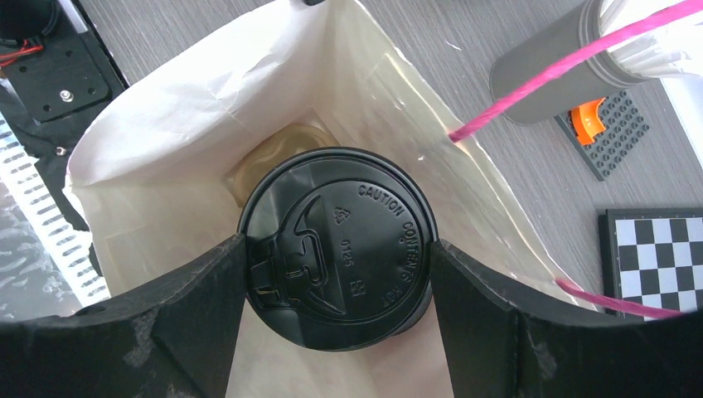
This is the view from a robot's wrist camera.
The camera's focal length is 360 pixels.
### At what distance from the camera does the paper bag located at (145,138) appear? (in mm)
132 millimetres

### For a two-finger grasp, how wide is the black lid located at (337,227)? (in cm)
7.7 centimetres

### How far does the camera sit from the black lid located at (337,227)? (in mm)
143 millimetres

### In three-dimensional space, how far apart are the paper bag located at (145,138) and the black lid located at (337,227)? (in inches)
3.1 inches

